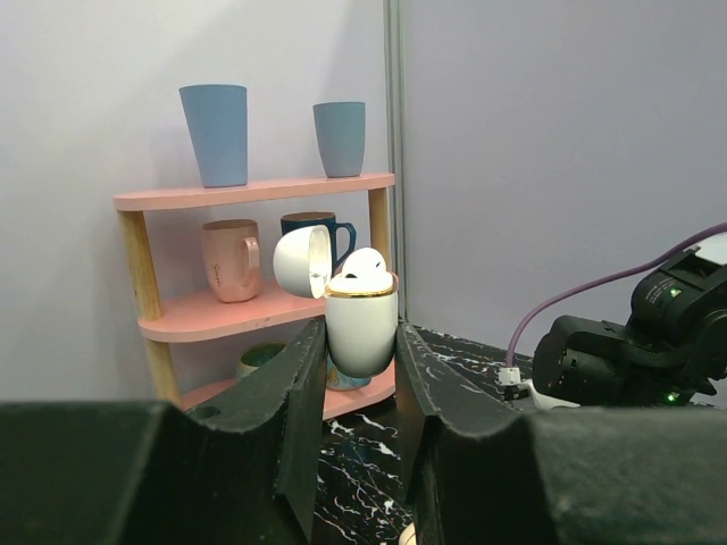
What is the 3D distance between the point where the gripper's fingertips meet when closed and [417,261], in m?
0.93

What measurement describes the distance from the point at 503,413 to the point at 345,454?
0.58 m

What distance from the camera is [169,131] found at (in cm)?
66.5

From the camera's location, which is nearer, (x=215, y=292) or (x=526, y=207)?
(x=215, y=292)

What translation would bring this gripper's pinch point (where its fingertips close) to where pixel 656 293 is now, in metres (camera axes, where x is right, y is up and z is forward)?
(0.230, 0.006, 0.194)

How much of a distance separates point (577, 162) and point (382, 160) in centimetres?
42.0

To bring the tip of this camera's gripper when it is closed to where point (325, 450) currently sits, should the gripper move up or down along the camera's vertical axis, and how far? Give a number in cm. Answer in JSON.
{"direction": "down", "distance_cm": 22.2}

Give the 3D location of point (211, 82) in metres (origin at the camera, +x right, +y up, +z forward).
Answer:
(-0.244, 0.310, 0.700)

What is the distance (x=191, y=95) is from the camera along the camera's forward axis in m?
0.56

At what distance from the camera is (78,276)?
0.60m

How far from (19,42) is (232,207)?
340 mm

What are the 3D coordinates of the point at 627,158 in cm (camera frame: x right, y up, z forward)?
(42.6, 19.2, 71.2)

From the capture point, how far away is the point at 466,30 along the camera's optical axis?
85.2 cm

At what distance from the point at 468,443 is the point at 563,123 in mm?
844

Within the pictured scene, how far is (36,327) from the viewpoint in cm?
57.9

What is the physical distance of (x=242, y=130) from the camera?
1.963 feet

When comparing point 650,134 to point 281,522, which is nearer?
point 281,522

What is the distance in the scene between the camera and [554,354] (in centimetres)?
36.1

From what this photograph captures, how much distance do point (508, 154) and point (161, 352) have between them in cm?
69.4

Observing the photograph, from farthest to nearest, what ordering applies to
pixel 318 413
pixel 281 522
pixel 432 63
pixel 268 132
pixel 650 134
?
pixel 432 63 > pixel 268 132 > pixel 650 134 > pixel 318 413 > pixel 281 522

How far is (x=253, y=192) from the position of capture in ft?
1.80

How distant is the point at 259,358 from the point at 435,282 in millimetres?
503

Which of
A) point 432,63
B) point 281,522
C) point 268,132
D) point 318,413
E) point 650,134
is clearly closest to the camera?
point 281,522

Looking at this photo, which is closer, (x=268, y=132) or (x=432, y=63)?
(x=268, y=132)

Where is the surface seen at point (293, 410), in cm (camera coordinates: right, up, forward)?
(-1.3, -2.4, 7.8)

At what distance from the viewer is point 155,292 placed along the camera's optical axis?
588mm

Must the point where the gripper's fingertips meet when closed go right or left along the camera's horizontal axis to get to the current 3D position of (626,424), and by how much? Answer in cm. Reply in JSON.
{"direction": "right", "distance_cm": 2.2}
